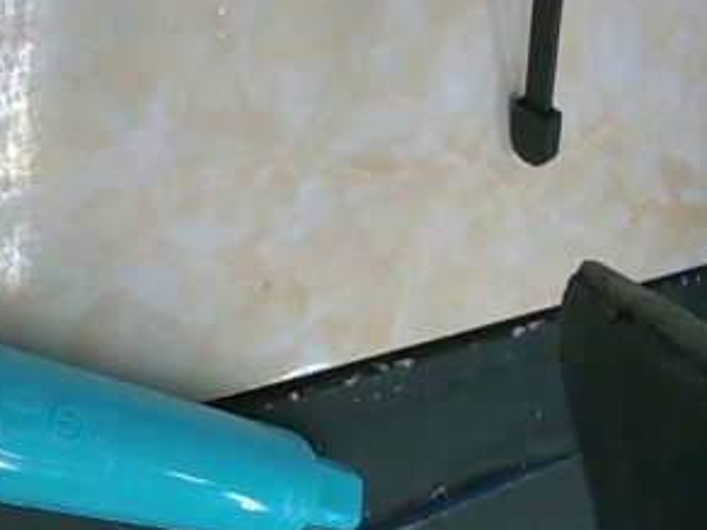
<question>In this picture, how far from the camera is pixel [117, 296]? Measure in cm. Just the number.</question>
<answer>27.1</answer>
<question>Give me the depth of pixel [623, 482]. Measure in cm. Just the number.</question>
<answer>12.8</answer>
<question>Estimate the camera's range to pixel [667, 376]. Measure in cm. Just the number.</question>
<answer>11.4</answer>
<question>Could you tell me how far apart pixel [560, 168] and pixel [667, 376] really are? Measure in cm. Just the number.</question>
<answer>26.6</answer>
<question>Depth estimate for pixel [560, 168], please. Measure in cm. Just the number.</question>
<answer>37.3</answer>
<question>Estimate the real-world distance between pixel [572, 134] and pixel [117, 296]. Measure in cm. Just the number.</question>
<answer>17.8</answer>
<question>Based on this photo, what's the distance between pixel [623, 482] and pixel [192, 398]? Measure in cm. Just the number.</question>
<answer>18.9</answer>
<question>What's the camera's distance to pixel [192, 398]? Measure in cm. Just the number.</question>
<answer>30.0</answer>
